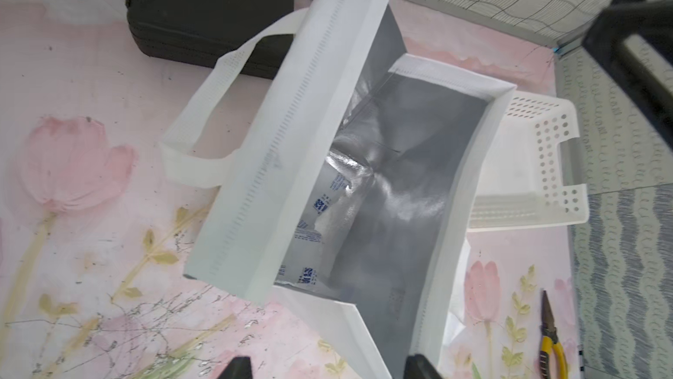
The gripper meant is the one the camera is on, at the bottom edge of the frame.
Q1. In gripper-forward terms, how far away is the black case @ (199, 7) from the tips?
A1. 341 millimeters

Q2. Compute the x-y correction (gripper frame, no approach) needed to point the gripper at the black case @ (199, 7).
A2. left 150 millimeters and up 130 millimeters

